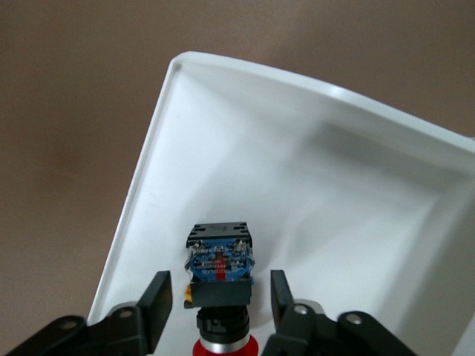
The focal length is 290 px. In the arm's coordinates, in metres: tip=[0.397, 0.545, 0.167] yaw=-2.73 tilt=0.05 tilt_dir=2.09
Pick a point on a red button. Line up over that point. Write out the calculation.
Red button: at (220, 277)
Going straight down, the gripper lands at: (220, 283)
Offset right in the picture ≈ 0.001 m
Offset up in the picture ≈ 0.012 m
Picture right, in the arm's axes = (cos(yaw), sin(yaw)) = (cos(-2.73), sin(-2.73)) = (-0.916, -0.400)
Picture up, in the arm's axes = (-sin(yaw), cos(yaw)) = (0.400, -0.916)
Move = offset right × picture right + offset up × picture up = 0.001 × (-0.916, -0.400) + 0.012 × (0.400, -0.916) = (0.004, -0.011) m
Target = tip + move = (0.397, 0.545) + (0.004, -0.011) = (0.401, 0.534) m
Distance to move = √(0.004² + (-0.011)²) = 0.012 m
Lined up before the move (within 0.02 m)? 0.012 < 0.02, so yes
